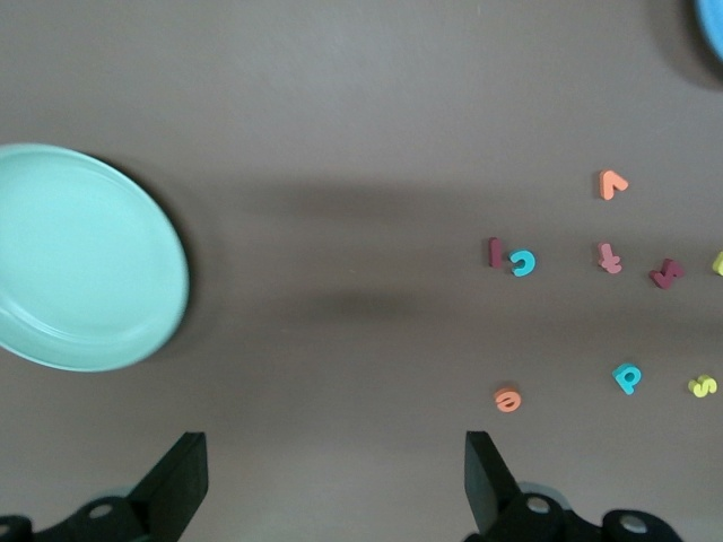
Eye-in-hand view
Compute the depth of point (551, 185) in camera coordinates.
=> 389 millimetres, roughly.
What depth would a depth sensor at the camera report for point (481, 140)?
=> Roughly 374 millimetres from the viewpoint.
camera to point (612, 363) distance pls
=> That's 451 millimetres.
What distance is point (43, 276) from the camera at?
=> Around 383 millimetres.
